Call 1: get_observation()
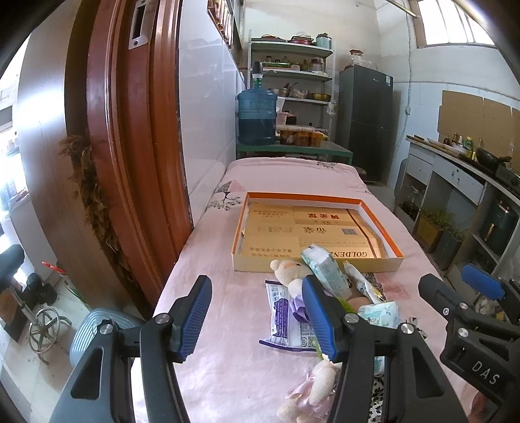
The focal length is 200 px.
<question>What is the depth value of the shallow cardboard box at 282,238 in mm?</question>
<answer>367</answer>
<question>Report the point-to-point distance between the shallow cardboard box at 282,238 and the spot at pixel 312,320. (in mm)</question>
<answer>276</answer>
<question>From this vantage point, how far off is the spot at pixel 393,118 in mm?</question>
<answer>1854</answer>
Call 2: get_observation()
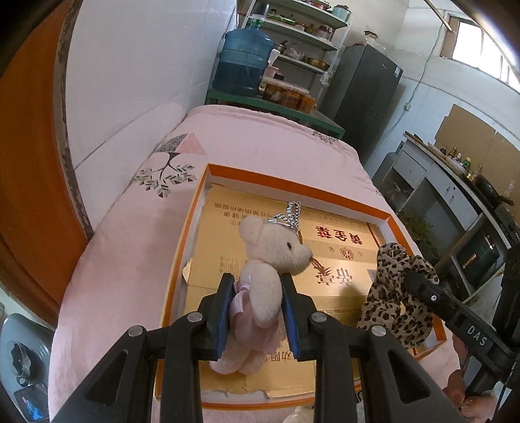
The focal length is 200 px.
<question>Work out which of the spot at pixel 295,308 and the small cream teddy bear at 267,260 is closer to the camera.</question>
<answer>spot at pixel 295,308</answer>
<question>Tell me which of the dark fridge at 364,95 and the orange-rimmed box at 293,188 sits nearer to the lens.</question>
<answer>orange-rimmed box</answer>
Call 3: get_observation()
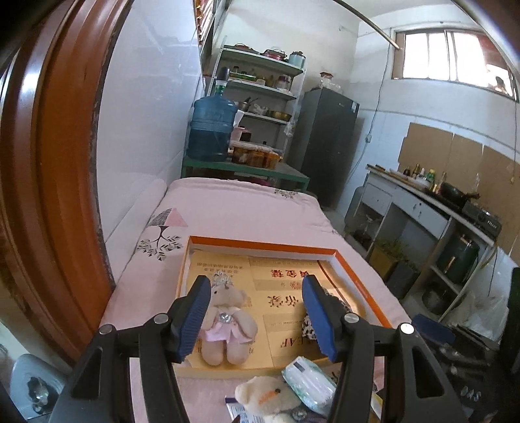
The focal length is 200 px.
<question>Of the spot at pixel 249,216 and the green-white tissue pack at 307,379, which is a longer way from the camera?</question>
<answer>spot at pixel 249,216</answer>
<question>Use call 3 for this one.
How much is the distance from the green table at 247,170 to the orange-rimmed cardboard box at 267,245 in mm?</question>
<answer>882</answer>
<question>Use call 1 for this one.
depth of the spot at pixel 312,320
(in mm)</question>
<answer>92</answer>
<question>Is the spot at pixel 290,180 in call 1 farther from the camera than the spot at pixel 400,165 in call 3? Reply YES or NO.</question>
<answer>NO</answer>
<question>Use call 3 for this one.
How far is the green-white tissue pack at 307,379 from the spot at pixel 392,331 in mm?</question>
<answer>94</answer>
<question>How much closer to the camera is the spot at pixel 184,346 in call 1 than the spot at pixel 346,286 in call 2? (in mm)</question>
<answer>121</answer>
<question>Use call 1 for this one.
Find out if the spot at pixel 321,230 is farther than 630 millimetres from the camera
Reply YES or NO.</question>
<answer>NO</answer>
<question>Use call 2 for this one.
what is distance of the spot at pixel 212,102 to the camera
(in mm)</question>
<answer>893</answer>
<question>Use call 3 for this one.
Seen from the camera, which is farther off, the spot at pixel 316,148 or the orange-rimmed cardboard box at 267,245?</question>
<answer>spot at pixel 316,148</answer>
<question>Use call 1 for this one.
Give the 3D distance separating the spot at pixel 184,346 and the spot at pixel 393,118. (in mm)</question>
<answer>2916</answer>
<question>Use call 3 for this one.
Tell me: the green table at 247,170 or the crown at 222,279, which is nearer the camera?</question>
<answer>crown</answer>
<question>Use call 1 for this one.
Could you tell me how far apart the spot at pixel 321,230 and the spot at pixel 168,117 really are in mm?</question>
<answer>353</answer>
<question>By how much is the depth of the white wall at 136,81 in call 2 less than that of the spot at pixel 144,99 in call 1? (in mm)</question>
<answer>41</answer>
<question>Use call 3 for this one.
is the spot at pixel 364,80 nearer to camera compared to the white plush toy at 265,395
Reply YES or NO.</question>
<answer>NO</answer>
